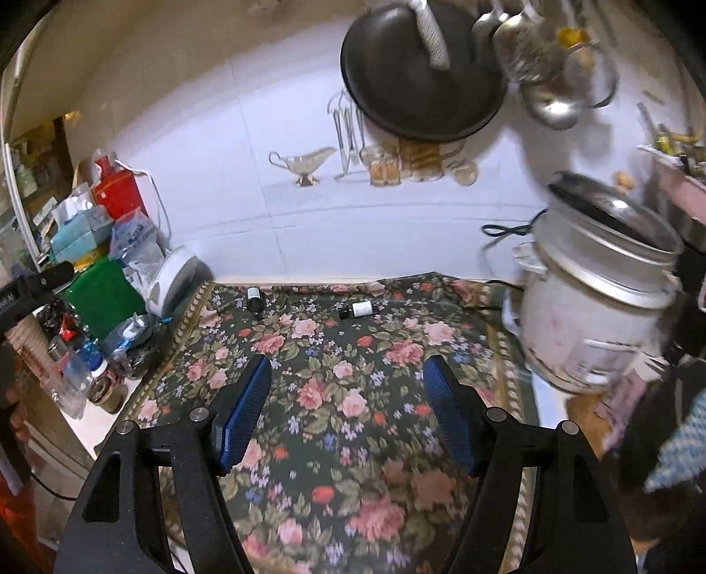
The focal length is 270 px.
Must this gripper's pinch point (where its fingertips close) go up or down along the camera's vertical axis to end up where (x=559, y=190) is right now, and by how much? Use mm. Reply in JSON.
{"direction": "up", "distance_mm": 158}

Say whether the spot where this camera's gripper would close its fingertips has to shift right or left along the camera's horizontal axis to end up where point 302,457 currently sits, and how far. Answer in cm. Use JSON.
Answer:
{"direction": "left", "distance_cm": 5.9}

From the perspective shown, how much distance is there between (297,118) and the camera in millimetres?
388

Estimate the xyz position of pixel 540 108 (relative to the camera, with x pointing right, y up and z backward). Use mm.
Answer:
(258, 242, -226)

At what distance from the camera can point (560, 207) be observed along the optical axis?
23.7cm

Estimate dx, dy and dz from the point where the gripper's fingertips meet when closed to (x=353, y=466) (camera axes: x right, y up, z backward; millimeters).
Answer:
(9, -189, -166)

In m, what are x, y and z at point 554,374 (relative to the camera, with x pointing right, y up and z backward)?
(0.300, -0.119, -0.290)

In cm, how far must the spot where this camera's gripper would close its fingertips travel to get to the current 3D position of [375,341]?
34.9

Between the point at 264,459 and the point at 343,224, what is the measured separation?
41.9 centimetres

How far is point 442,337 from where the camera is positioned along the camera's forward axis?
0.451 m

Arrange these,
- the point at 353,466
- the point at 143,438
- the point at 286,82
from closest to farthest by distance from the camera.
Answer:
the point at 143,438 < the point at 353,466 < the point at 286,82

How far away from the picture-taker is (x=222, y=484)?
282 millimetres

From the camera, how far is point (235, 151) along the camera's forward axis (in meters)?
0.447

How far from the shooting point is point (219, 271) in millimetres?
658

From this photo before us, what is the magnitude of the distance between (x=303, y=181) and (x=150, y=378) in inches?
20.90

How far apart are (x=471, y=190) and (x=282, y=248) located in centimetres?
39.3

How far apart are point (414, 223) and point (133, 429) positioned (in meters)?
0.476

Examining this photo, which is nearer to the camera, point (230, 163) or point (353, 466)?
point (353, 466)

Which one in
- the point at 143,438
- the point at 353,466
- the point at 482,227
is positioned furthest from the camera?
the point at 482,227

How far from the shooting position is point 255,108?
0.386 metres

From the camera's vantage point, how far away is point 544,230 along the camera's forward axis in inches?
11.25

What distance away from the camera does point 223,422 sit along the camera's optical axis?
7.0 cm

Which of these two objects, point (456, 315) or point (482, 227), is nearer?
point (482, 227)

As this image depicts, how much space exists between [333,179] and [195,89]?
1.179ft

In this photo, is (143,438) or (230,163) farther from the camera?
(230,163)

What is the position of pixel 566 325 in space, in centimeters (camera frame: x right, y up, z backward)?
(27.7, -4.2, -25.5)

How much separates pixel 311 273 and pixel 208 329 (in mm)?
278
